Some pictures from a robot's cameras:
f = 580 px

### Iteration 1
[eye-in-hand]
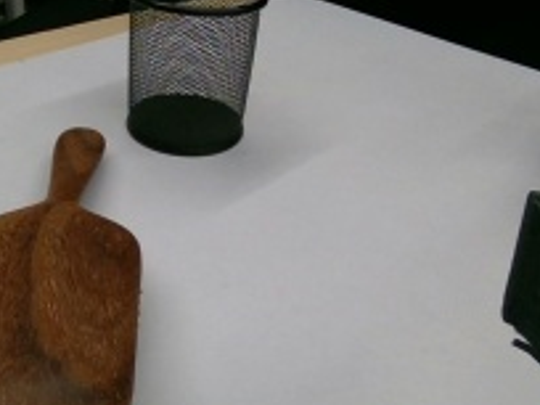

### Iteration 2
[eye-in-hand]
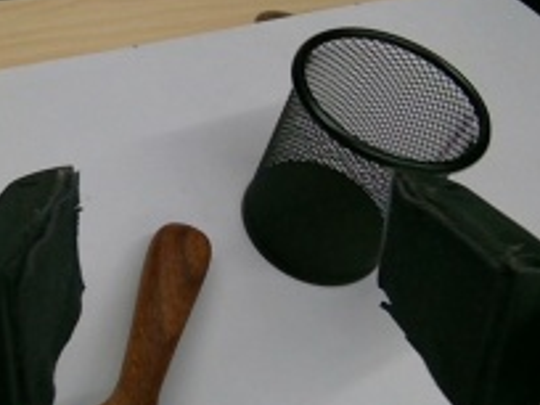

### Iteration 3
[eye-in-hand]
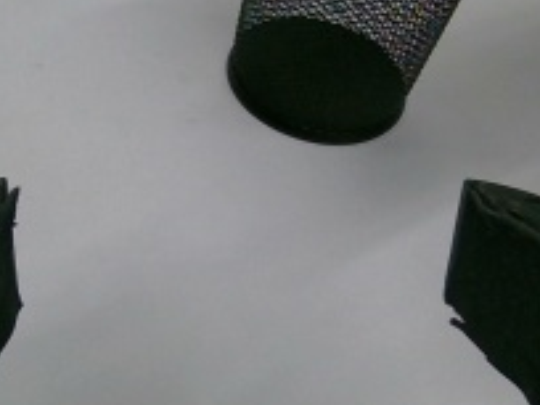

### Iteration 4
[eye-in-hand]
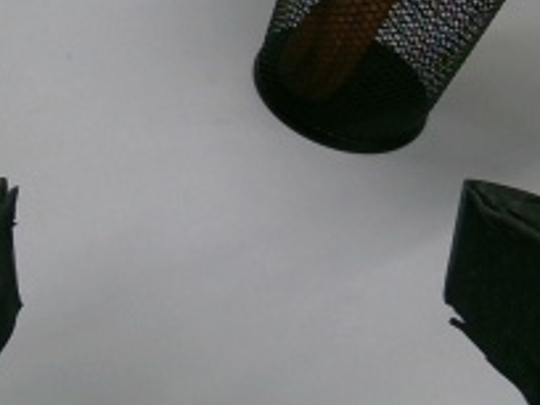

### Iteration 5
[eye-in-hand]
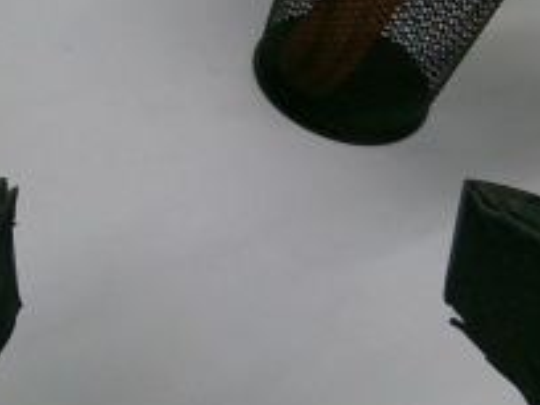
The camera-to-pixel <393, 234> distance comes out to 8.9 inches.
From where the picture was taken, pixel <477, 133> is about 10.9 inches away.
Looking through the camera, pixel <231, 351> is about 7.0 inches away.
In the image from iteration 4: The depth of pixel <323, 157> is 9.7 inches.
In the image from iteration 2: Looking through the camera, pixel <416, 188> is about 4.0 inches away.
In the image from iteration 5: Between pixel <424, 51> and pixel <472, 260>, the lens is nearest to pixel <472, 260>.
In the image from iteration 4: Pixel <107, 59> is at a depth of 9.8 inches.
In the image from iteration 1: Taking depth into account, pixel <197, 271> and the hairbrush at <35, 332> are 4.6 inches apart.
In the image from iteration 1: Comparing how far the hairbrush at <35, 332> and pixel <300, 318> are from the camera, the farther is pixel <300, 318>.
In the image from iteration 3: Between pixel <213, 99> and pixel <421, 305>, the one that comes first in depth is pixel <421, 305>.
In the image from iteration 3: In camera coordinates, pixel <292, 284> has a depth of 8.0 inches.
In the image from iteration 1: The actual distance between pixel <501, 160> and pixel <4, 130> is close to 13.9 inches.
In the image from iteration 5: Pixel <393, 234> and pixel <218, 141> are 3.0 inches apart.
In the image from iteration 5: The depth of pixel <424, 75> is 9.1 inches.
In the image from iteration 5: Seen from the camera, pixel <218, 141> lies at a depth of 9.0 inches.
